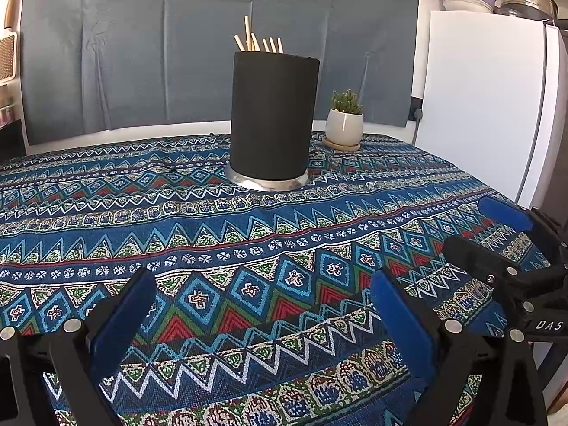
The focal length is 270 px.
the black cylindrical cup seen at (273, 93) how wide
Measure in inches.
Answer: 3.9 in.
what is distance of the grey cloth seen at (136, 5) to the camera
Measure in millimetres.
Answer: 432 mm.
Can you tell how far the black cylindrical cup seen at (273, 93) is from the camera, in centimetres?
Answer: 27.9 cm.
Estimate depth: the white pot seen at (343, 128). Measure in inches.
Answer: 19.7 in.
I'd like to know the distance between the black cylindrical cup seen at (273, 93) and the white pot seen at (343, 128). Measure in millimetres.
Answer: 266 mm.
